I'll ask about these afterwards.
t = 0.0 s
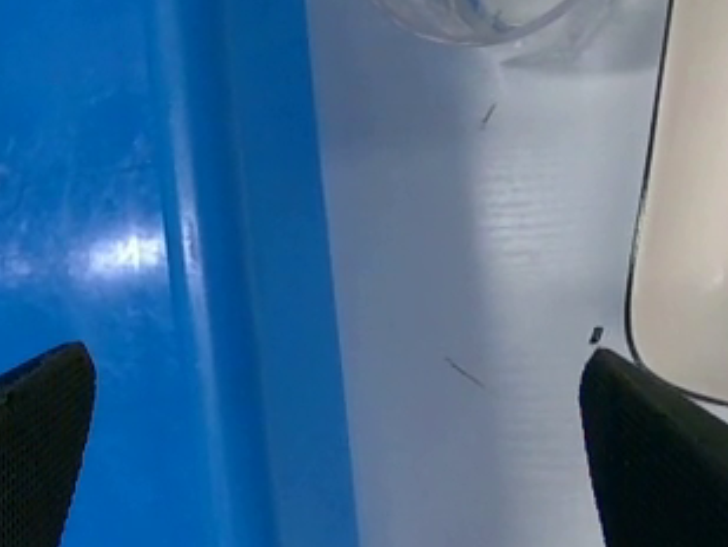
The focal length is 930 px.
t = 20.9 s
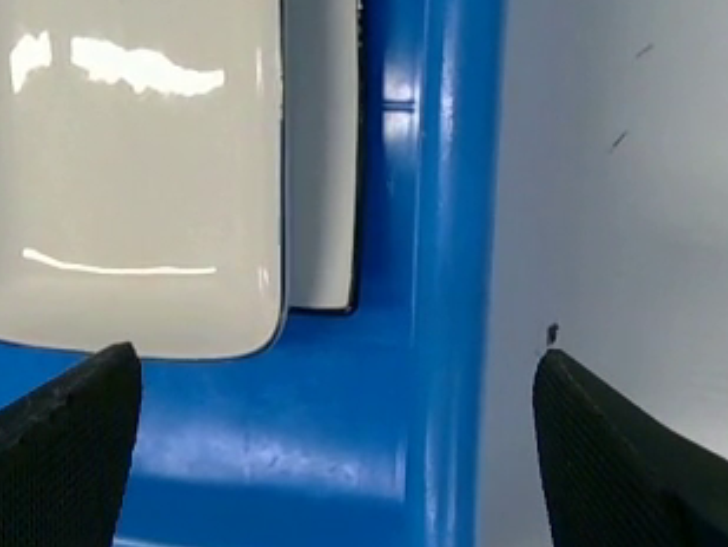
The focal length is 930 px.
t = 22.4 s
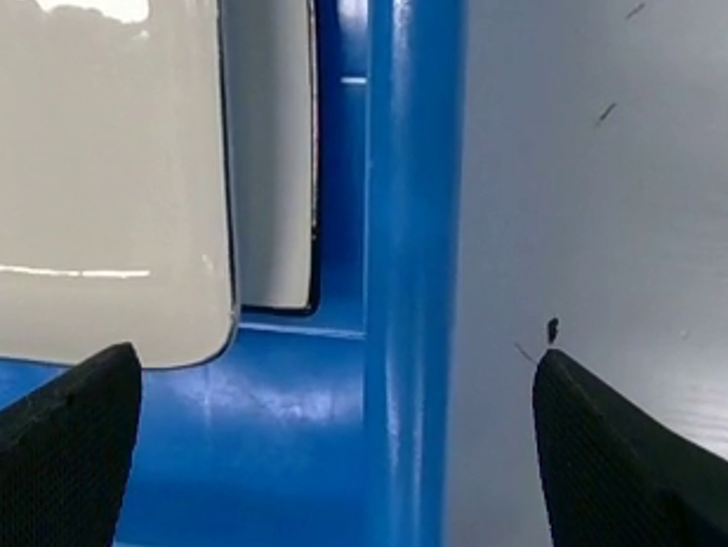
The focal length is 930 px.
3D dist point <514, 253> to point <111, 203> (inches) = 6
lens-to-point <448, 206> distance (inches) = 8
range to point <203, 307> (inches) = 13
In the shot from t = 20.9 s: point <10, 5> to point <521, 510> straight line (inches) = 12
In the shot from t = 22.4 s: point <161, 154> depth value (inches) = 13
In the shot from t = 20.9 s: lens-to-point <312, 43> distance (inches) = 14
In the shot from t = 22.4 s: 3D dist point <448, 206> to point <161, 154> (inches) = 6
